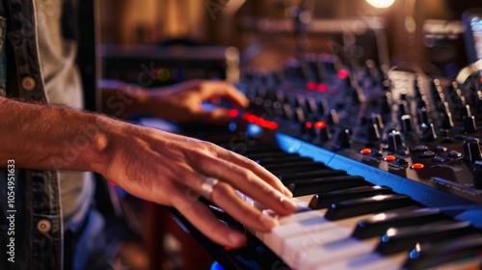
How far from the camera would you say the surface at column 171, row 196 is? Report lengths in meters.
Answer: The surface at column 171, row 196 sits about 0.64 meters away.
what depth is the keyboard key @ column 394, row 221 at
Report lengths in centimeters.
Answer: Depth: 59 centimeters.
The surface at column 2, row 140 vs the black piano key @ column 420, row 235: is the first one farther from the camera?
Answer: yes
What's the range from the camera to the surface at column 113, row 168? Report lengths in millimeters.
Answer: Roughly 679 millimeters.
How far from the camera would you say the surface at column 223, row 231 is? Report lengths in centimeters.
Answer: Somewhere near 61 centimeters.
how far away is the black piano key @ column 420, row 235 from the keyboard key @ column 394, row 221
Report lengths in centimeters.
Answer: Looks like 3 centimeters.
